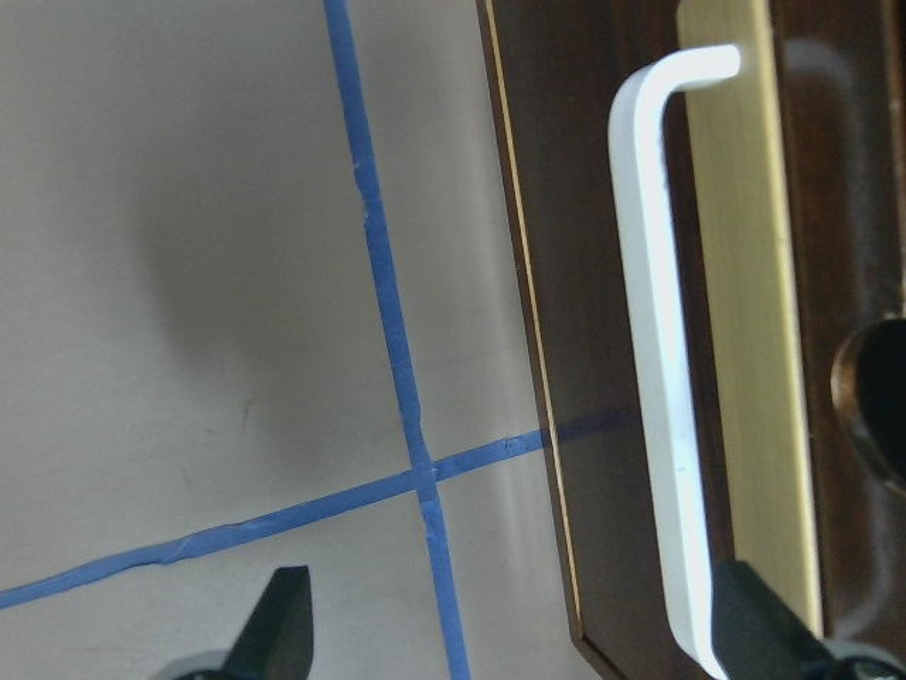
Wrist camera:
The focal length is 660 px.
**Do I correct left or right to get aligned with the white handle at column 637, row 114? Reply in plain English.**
To center on the white handle at column 637, row 114, the arm must translate right.

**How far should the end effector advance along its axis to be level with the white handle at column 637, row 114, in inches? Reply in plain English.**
The white handle at column 637, row 114 lies ahead of the gripper tips, along the gripper axis, by 0.3 inches.

